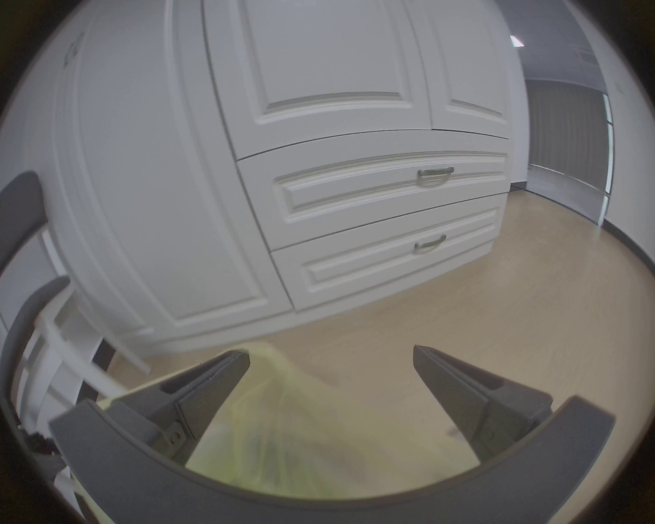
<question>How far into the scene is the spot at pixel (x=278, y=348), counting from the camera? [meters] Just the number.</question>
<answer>0.453</answer>
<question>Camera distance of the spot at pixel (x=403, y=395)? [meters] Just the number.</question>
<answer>0.297</answer>
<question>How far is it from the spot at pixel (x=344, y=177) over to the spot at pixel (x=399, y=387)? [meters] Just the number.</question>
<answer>0.440</answer>
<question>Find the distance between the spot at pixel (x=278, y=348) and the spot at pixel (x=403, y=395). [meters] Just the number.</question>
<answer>0.335</answer>
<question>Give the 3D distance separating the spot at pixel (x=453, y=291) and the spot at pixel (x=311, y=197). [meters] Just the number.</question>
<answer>0.507</answer>
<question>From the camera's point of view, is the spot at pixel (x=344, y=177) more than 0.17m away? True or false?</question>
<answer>true</answer>
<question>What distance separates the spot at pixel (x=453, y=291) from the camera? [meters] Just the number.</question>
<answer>0.487</answer>
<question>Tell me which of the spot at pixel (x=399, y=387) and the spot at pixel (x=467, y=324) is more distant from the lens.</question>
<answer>spot at pixel (x=467, y=324)</answer>
